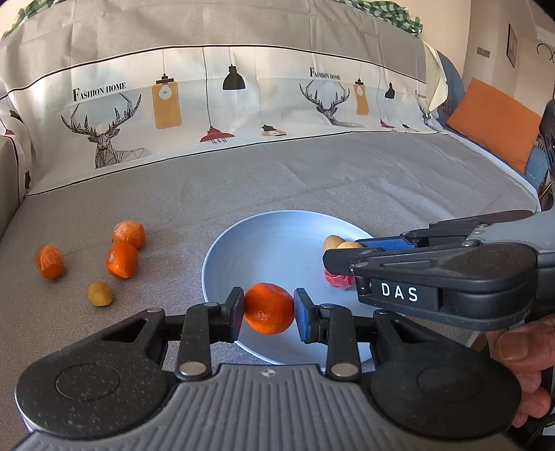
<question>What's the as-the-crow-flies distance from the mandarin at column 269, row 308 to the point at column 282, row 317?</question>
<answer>9 mm</answer>
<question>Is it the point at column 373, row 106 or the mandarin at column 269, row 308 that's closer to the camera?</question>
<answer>the mandarin at column 269, row 308</answer>
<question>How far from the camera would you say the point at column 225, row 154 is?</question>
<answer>487 mm</answer>
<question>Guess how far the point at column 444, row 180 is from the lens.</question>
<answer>512 mm</answer>
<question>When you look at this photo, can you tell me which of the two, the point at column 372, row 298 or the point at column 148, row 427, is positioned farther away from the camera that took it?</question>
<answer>the point at column 372, row 298</answer>
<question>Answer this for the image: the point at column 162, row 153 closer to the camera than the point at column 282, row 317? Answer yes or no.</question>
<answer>no</answer>
